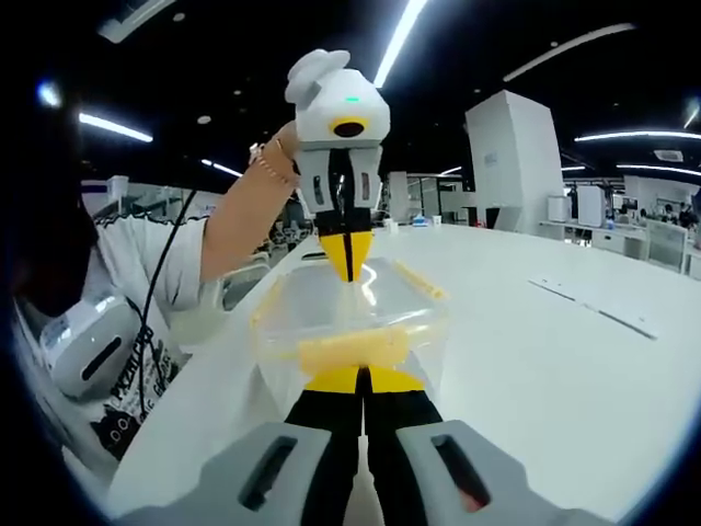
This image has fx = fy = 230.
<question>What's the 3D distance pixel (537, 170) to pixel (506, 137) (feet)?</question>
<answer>About 1.9 ft</answer>
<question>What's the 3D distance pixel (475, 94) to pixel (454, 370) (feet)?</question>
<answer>About 12.5 ft</answer>
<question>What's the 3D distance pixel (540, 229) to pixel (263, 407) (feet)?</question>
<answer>About 10.5 ft</answer>
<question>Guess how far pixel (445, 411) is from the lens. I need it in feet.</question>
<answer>About 0.4 ft</answer>
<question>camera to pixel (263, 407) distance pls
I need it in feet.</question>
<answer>About 0.5 ft</answer>
